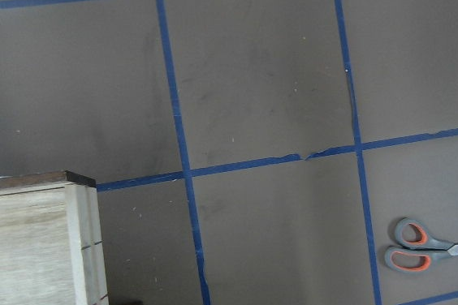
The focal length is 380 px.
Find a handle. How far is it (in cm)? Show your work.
Position in the image: (428, 257)
Edge pixels: (416, 272), (418, 250)
Size in the image = sqrt((418 - 416)**2 + (272 - 250)**2) = 22 px
Real size ~ 3.3 cm
Distance = focal length * real size / size in the image = 380 * 3.3 / 22 = 57.0 cm
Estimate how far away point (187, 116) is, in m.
0.490
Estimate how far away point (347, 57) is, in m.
0.520
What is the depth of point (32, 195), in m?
0.356
